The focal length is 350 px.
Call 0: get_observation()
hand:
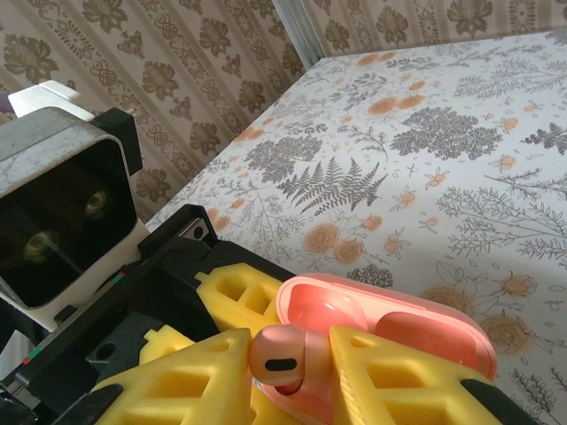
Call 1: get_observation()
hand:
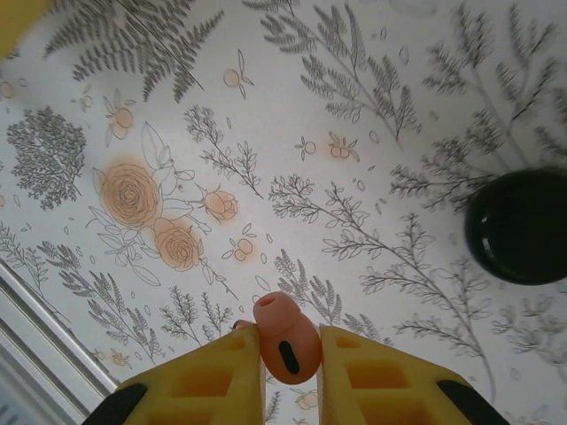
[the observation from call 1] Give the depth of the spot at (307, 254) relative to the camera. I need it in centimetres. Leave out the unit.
18
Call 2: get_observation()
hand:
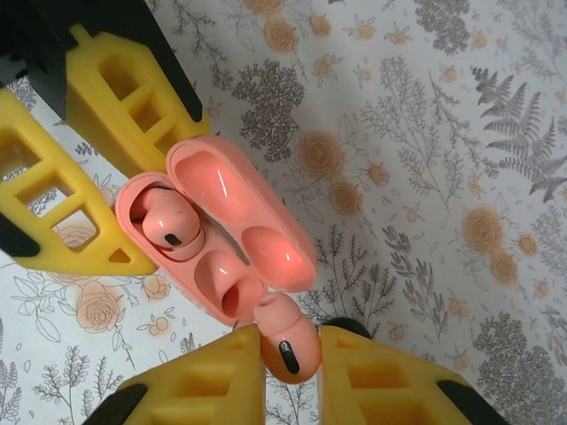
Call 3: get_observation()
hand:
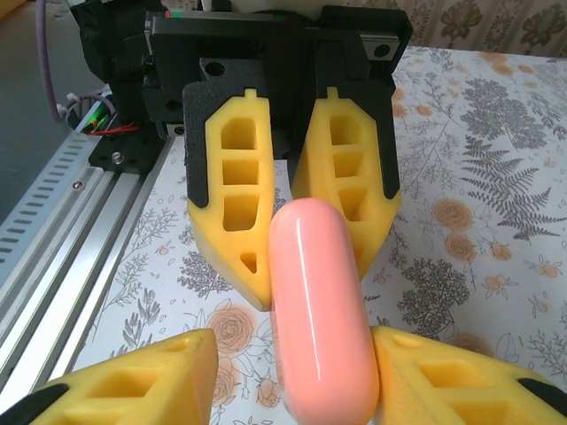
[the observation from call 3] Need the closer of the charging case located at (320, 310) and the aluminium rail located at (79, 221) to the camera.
charging case
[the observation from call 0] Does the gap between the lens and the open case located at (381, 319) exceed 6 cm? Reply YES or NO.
YES
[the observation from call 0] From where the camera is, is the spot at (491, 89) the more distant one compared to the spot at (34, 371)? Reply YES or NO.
YES
